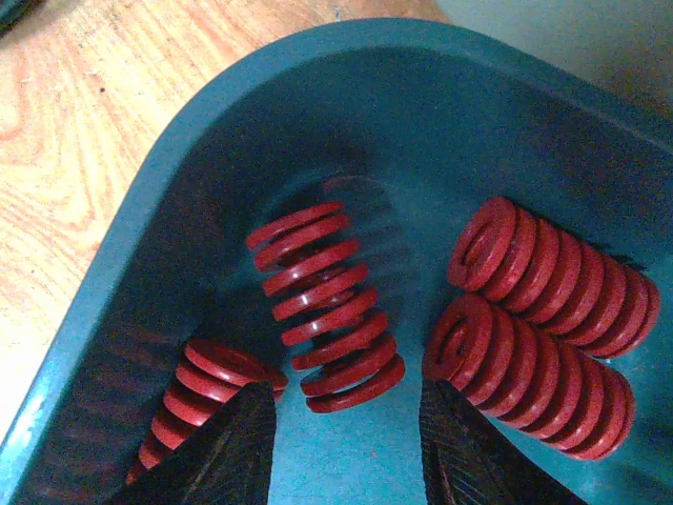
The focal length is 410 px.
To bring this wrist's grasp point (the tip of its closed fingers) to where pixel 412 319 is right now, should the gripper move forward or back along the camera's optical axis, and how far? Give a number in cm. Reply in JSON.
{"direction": "forward", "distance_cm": 3.7}

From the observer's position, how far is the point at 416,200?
13.2 centimetres

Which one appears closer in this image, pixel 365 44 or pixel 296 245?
pixel 365 44

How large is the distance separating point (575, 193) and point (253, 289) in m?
0.094

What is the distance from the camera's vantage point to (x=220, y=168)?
0.304 ft

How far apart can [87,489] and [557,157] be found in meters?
0.136

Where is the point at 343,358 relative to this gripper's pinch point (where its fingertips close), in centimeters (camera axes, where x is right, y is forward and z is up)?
(-0.1, 1.3, 0.7)

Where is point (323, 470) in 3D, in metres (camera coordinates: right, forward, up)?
(-0.006, 0.129, -0.067)

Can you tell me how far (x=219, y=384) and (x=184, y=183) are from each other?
0.171 feet

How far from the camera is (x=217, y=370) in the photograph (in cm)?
10.4

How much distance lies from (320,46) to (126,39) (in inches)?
3.56

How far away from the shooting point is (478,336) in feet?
0.353

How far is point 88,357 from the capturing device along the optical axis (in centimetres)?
7.6

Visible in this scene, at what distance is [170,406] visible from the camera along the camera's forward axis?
0.105 metres

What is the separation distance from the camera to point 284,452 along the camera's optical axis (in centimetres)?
12.8

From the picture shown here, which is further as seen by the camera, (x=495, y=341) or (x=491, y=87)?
(x=495, y=341)

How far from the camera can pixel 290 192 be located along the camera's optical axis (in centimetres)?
12.7

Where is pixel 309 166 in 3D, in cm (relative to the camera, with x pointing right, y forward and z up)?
(-1.0, 12.3, 2.7)

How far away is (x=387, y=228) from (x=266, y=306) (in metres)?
0.045

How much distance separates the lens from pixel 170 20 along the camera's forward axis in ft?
0.436

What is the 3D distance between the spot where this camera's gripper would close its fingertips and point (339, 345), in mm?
15

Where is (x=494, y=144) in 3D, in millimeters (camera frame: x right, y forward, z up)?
(37, 100, 28)

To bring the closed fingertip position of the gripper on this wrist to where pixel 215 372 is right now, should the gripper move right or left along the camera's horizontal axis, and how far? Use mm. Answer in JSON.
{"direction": "left", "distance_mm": 33}

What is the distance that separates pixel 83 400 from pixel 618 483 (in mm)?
148

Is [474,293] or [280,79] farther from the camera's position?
[474,293]
